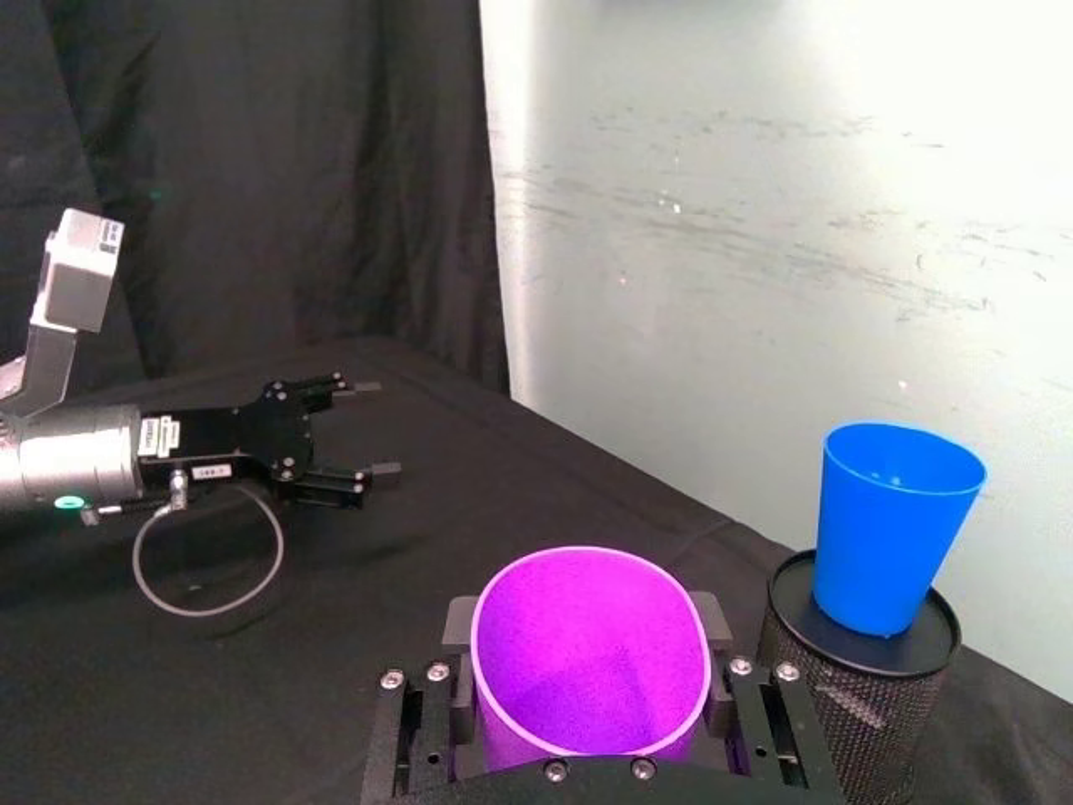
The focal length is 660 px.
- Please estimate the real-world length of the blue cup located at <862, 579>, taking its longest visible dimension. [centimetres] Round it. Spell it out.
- nine centimetres
